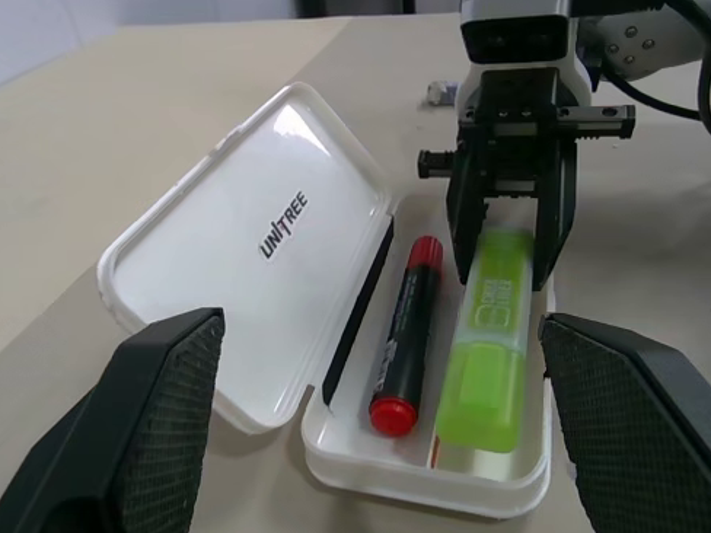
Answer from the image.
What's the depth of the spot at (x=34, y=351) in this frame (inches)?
About 11.4 inches

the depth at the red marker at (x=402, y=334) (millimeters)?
About 246 millimeters

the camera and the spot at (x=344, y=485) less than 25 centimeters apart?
Yes

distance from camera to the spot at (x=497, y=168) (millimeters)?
About 270 millimeters

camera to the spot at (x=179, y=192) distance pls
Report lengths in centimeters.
About 22.1 centimeters

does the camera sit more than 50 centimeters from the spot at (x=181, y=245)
No

